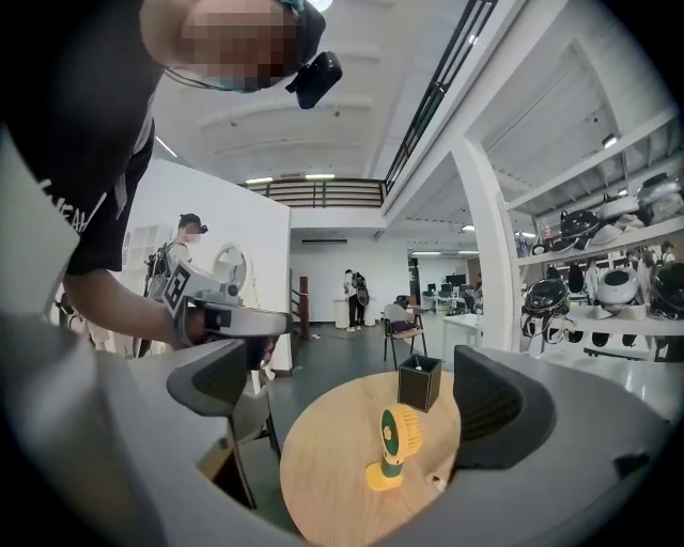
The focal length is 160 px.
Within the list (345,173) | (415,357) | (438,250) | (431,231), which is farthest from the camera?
(345,173)

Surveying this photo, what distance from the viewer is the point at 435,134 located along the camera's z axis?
1311 millimetres

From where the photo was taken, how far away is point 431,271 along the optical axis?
16.131 feet

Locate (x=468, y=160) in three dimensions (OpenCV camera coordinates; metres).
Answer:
(1.088, -0.962, 1.046)

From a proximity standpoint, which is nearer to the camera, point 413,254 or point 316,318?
point 316,318

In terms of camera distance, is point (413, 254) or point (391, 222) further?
point (413, 254)

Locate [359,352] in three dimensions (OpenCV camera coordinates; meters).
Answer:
(0.246, 1.293, 2.406)

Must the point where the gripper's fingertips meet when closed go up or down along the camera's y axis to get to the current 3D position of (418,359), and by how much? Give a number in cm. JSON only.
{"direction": "down", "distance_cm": 20.0}

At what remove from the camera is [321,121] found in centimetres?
384.9

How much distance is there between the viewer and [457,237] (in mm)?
4429

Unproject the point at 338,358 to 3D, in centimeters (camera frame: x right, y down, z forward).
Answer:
(-8.5, 128.2, 219.3)

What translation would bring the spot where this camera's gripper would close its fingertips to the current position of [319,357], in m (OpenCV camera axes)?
(-0.365, 1.237, 2.119)

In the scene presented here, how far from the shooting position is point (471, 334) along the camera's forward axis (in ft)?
7.797

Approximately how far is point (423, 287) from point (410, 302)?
1029 millimetres

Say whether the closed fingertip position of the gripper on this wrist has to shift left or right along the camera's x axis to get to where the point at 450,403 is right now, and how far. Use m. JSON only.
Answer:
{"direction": "right", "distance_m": 0.289}

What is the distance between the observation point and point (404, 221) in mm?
3546

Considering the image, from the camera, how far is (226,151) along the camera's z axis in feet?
14.422

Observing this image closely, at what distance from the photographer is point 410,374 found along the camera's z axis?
1.135 feet

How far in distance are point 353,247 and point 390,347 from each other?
9.310ft

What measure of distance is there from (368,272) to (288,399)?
3614mm

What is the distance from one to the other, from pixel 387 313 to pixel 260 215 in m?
2.071

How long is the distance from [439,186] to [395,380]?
8.493 feet

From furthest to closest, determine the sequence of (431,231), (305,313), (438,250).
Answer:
(438,250) > (431,231) > (305,313)

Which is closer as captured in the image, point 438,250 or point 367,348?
point 367,348

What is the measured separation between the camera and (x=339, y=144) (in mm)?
4788

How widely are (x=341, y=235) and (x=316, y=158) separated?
3.569m

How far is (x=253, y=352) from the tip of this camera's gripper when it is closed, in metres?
0.150
